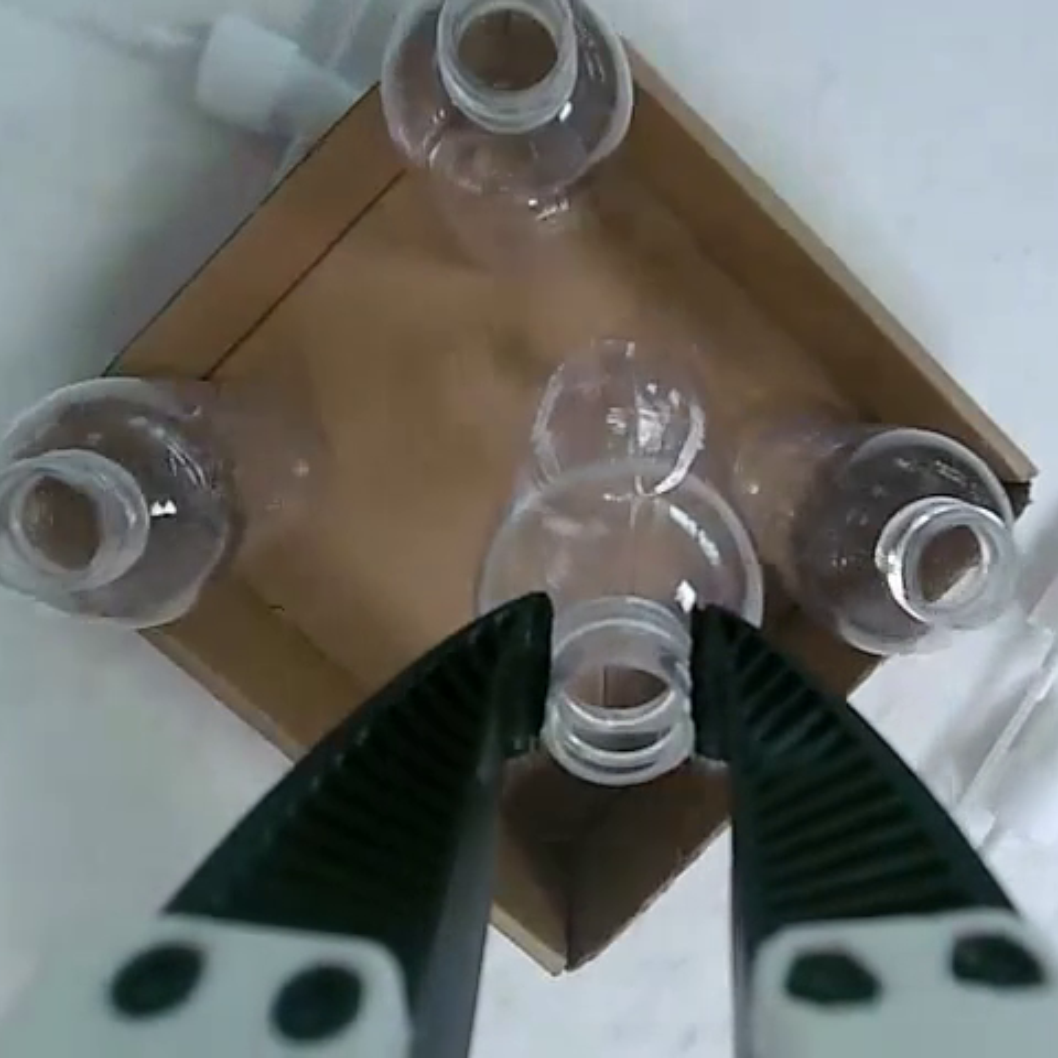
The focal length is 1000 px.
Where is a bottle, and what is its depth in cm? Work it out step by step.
Pixel: (882, 523)
Edges: (876, 428), (876, 651)
Size in the image = 651 − 428 = 223 px
True size ≈ 4.3 cm
Depth = focal length × true size / size in the image = 1000 × 4.3 / 223 = 19.3 cm
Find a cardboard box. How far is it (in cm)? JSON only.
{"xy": [342, 298], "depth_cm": 25.7}
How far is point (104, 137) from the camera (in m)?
0.248
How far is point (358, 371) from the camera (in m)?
0.258
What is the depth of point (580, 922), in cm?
24.3
